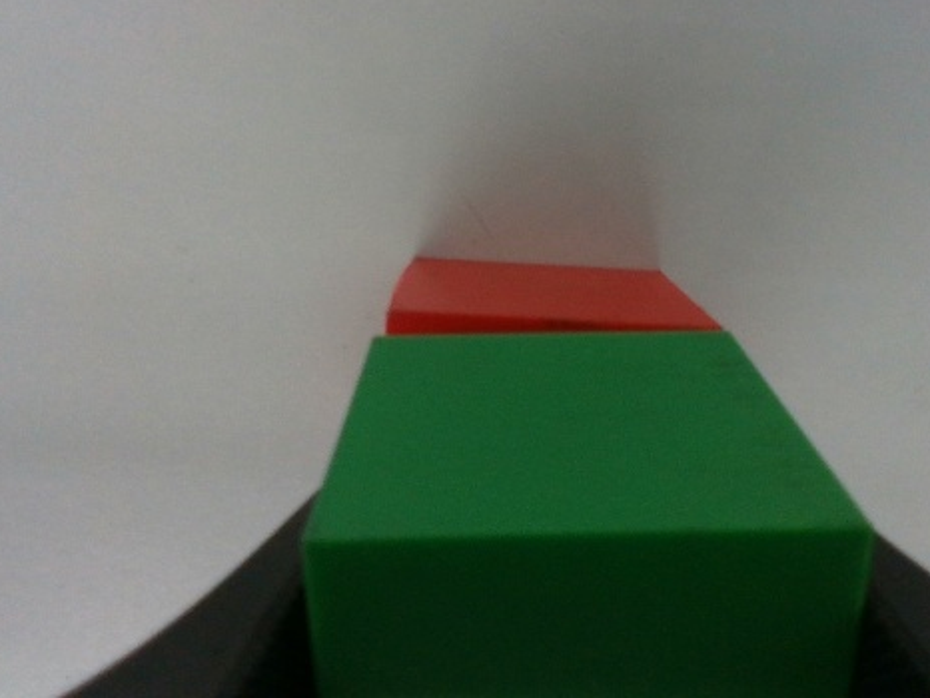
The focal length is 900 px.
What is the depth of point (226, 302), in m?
0.175
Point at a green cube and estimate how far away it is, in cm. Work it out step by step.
Pixel: (589, 535)
Edges: (312, 514), (861, 514)
Size in pixels = 861 - 312 = 549 px
Actual size: about 5.5 cm
Depth = focal length * actual size / size in pixels = 900 * 5.5 / 549 = 9.0 cm
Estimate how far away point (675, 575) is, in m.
0.086
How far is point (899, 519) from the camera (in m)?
0.196
